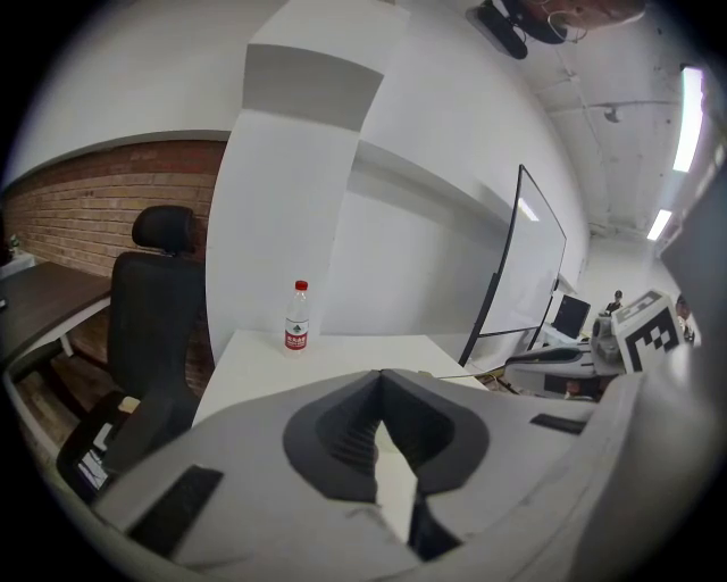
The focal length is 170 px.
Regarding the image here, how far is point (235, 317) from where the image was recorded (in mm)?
477

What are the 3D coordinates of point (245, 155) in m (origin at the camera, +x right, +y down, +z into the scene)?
(-0.345, -0.378, 0.350)

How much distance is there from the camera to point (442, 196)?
780 mm

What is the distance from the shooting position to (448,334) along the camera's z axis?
3.671 ft

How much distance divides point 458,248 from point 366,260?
1.869 ft

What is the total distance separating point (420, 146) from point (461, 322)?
1.10 metres

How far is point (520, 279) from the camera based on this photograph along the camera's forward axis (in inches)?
29.80

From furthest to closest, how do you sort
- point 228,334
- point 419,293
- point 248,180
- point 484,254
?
1. point 484,254
2. point 419,293
3. point 228,334
4. point 248,180

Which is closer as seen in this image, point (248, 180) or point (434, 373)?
point (248, 180)

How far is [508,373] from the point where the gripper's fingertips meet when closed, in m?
0.16

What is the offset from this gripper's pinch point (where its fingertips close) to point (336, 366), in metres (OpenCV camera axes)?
(-0.098, 0.173, 0.357)

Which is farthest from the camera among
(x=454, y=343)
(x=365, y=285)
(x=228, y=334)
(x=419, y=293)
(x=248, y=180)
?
(x=454, y=343)

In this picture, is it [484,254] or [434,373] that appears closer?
[434,373]

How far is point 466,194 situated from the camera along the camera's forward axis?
0.67 m

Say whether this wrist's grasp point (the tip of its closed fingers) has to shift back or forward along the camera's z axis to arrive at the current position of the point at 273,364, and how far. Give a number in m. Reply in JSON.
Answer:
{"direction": "forward", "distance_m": 0.291}

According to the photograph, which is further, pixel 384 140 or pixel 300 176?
pixel 384 140

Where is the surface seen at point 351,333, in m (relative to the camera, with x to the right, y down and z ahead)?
(-0.082, 0.227, 0.841)

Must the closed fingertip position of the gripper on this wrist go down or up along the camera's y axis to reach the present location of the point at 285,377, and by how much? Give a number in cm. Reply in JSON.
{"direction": "down", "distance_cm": 16.9}

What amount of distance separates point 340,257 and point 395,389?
0.66 metres

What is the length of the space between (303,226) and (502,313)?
100.5 cm

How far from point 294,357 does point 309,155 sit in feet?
1.93

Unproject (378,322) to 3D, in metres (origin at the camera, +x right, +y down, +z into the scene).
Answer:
(0.056, 0.175, 0.877)

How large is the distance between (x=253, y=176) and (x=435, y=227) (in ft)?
2.64

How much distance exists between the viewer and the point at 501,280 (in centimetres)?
67.8

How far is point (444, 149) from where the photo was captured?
0.56m

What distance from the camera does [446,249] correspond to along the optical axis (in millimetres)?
891

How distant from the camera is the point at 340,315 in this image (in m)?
0.79
